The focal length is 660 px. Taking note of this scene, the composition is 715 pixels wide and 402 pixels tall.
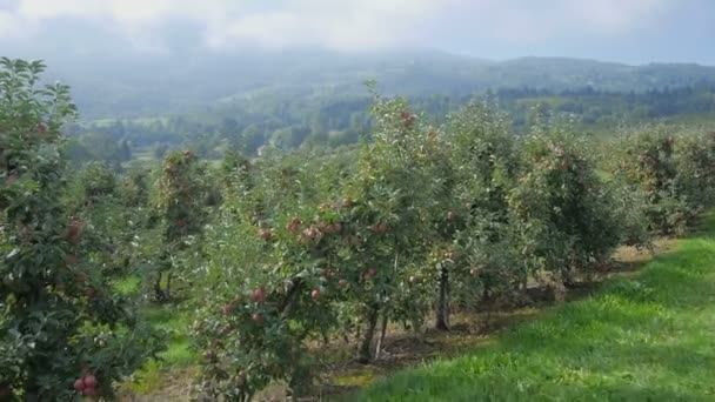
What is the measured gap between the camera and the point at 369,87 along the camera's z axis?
9.47m

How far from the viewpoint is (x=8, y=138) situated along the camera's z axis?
5477mm

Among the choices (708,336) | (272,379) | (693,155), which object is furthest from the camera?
(693,155)

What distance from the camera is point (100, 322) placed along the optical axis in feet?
19.9

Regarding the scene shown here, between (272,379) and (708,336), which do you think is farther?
(708,336)

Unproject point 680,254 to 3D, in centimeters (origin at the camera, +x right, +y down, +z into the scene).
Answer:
(909, 151, 1859)

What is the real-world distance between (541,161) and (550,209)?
107cm

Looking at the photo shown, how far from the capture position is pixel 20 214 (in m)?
5.30

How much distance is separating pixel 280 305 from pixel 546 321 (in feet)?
17.9

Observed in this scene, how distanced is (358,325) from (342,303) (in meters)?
0.50

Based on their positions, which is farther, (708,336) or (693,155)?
(693,155)

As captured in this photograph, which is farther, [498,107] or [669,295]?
[498,107]

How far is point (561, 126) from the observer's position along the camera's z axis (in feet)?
47.1

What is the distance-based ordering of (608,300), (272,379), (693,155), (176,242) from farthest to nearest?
1. (693,155)
2. (176,242)
3. (608,300)
4. (272,379)

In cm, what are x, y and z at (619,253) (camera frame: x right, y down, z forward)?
(818, 164, 2062)

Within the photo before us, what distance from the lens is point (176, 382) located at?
10086 millimetres

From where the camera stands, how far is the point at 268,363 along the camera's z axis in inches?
285

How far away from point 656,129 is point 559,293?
14.3m

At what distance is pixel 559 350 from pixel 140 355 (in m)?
6.09

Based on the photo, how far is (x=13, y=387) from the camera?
5.49m

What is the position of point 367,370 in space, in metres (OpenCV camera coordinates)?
(0.15, 2.57, 9.98)

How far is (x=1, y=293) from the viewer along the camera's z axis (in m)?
5.48

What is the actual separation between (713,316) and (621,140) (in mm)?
16427
